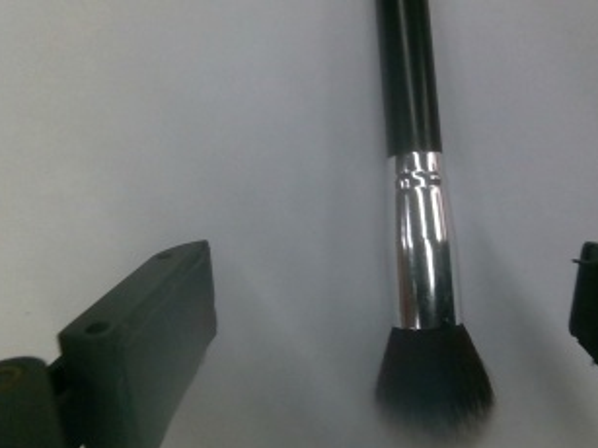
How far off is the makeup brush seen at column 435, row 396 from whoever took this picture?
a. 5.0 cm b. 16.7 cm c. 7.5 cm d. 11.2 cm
d
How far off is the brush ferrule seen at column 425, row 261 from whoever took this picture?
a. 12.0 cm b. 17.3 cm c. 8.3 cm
a
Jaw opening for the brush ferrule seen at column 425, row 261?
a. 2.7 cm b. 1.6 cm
b
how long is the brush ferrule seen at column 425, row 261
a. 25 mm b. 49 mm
b
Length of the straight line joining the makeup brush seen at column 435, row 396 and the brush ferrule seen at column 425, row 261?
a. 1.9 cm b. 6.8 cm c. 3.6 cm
c
